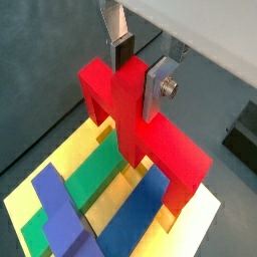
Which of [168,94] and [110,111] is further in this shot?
[110,111]

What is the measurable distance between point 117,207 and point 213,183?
0.616 feet

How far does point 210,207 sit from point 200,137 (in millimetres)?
134

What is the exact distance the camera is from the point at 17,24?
293mm

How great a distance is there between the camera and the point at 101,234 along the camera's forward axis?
188 millimetres

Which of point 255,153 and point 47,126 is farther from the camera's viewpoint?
point 47,126

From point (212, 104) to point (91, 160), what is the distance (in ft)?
0.983

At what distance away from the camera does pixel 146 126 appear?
0.155 m

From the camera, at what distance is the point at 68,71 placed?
0.349 meters

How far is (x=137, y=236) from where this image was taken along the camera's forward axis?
187mm

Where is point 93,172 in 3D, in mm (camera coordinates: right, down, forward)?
(-46, 45, 221)

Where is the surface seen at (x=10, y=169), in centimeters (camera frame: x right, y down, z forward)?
(-23.0, 5.9, 31.1)

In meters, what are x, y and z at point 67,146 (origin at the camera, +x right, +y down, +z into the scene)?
(-0.099, 0.021, 0.270)

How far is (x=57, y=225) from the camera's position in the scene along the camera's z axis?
152 mm

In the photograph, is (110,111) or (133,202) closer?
(110,111)

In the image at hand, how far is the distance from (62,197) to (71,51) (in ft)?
0.820

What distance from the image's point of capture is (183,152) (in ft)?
0.468

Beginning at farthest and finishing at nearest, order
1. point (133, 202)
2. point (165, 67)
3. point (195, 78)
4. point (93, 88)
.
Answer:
point (195, 78), point (133, 202), point (93, 88), point (165, 67)

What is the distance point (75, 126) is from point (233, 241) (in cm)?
33.4

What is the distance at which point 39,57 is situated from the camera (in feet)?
1.040

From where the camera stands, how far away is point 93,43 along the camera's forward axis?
0.370m

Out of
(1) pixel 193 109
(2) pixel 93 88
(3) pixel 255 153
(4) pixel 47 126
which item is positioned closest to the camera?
(2) pixel 93 88

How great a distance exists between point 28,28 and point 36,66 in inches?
2.13
